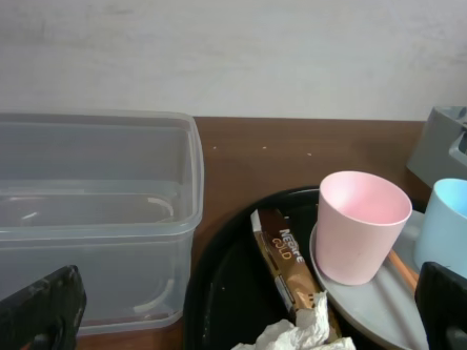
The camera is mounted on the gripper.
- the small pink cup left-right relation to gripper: right
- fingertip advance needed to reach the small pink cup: 203 mm
